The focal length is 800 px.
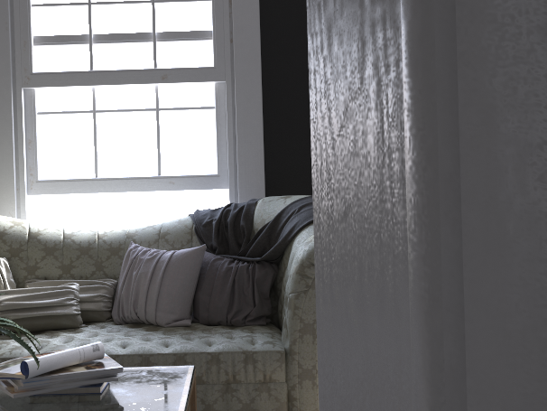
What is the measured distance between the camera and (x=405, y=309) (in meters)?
0.22

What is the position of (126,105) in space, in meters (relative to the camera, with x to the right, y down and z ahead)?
(-0.99, -0.68, 5.37)

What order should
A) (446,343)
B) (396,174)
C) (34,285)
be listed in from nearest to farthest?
(446,343) → (396,174) → (34,285)

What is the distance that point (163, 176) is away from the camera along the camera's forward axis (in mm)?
5368

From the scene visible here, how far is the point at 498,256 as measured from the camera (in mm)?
193

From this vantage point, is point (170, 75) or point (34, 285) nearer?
point (34, 285)

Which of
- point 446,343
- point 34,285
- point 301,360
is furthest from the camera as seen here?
point 34,285

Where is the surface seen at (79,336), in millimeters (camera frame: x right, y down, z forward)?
(-1005, 680, 4118)

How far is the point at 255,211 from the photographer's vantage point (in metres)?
4.67

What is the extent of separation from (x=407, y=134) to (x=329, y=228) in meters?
0.07

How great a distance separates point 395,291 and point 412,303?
0.07 feet

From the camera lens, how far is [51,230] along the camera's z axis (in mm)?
4831

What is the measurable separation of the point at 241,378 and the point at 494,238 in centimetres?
371

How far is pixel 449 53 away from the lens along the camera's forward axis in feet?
0.64

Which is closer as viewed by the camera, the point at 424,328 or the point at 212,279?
the point at 424,328

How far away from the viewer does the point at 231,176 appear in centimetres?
533

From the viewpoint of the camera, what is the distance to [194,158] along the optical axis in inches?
213

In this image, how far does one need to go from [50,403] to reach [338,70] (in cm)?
236

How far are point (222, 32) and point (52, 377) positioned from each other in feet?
11.0

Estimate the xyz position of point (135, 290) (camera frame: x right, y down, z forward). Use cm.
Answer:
(-76, 47, 440)

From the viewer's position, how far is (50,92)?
17.5ft

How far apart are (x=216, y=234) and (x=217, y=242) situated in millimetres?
51

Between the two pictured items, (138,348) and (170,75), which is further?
(170,75)
